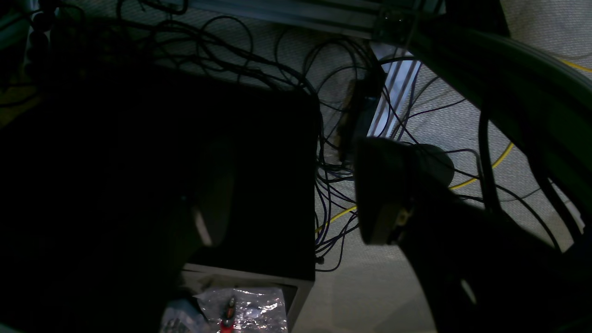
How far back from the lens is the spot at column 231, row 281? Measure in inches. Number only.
10.3
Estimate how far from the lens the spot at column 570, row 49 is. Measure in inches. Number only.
22.5
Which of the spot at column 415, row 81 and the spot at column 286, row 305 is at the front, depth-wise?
spot at column 286, row 305
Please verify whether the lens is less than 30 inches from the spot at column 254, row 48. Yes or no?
Yes.
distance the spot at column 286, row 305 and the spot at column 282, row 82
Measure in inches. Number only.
19.6
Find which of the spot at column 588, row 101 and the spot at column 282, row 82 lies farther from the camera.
spot at column 282, row 82
